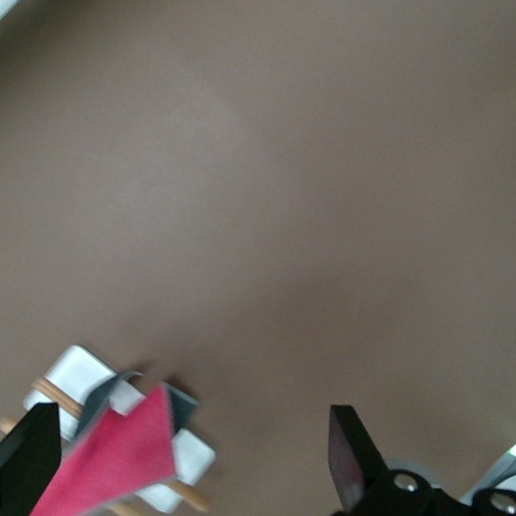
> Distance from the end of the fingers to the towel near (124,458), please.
39.7 centimeters
